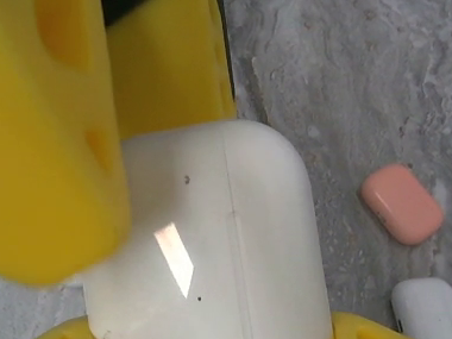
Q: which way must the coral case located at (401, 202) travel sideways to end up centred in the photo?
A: Left
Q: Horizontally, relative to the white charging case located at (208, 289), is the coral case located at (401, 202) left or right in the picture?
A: Right
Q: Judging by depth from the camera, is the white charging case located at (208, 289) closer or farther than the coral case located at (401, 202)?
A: Closer
